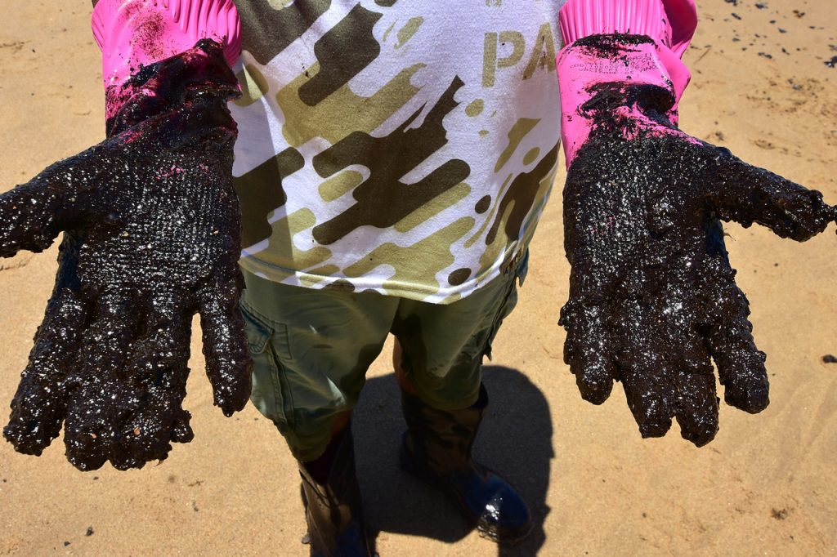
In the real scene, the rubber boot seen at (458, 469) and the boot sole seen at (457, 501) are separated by 0.06 meters, point to point.
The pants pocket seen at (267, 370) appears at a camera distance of 1.44 meters.
